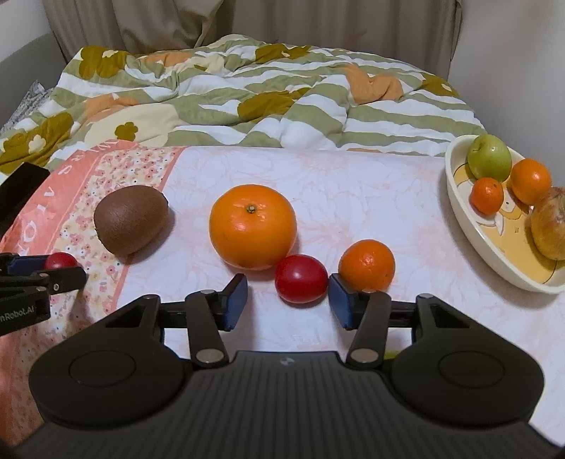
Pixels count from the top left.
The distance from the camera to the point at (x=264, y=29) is 1.056 metres.
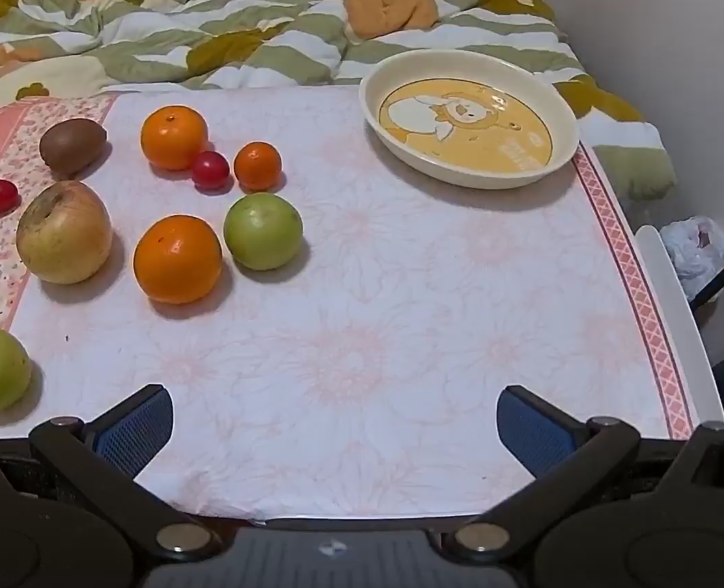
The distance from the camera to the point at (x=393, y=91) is 0.464 metres.
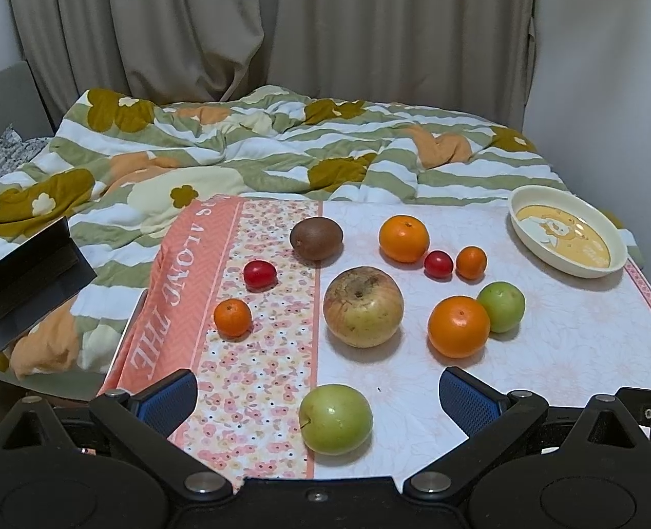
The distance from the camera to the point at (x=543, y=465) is 0.058 metres.
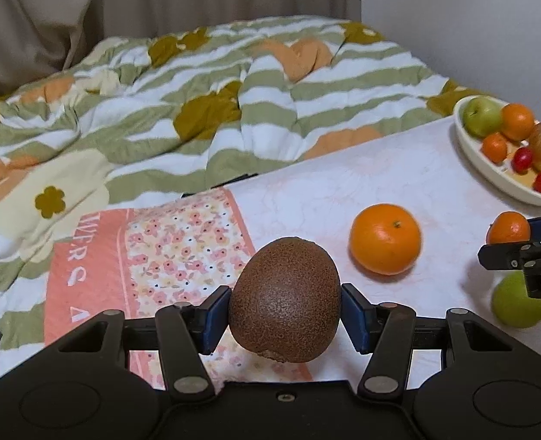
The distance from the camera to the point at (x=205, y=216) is 0.290 metres.
